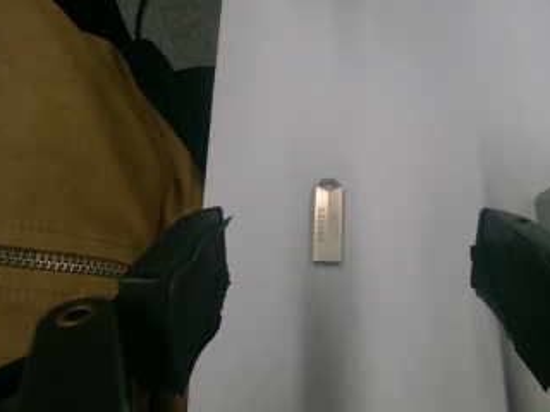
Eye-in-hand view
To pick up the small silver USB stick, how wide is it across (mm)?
roughly 13 mm
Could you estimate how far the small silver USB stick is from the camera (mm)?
It's roughly 167 mm from the lens.
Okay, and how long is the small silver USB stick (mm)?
Approximately 38 mm.
